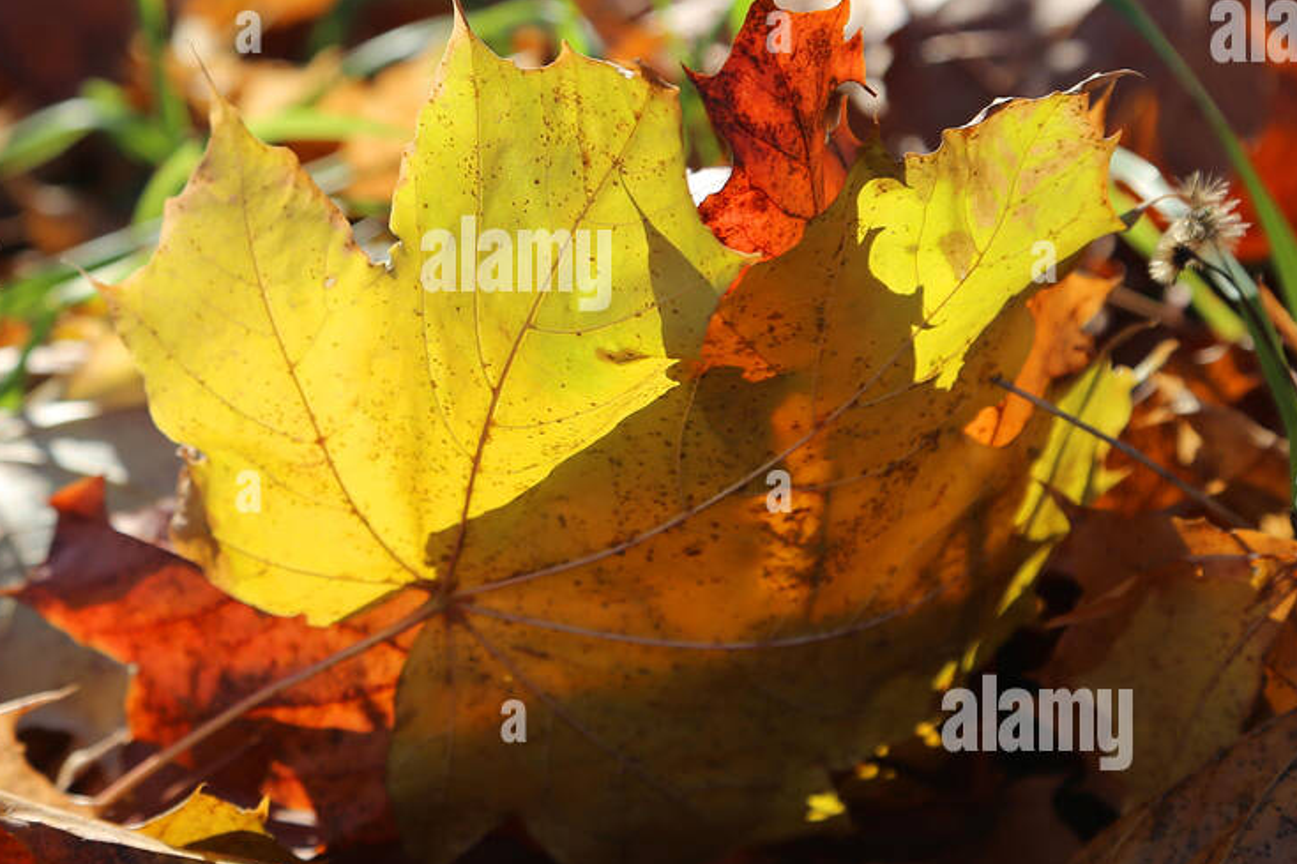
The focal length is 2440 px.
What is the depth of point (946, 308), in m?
0.322
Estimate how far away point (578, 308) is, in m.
0.319
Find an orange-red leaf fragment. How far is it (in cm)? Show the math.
Pixel: (781, 122)
Edges: (758, 251), (801, 13)
Span in the image = √((801 - 758)² + (251 - 13)²) = 242 px
Actual span ≈ 3.2 cm
Distance from the camera = focal length · actual span / span in the image = 2440 · 3.2 / 242 = 32.3 cm
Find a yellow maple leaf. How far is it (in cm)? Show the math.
Pixel: (621, 449)
Edges: (158, 421), (1046, 470)
Span in the image = √((1046 - 158)² + (470 - 421)²) = 889 px
Actual span ≈ 12.2 cm
Distance from the camera = focal length · actual span / span in the image = 2440 · 12.2 / 889 = 33.5 cm
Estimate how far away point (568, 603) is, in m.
0.347
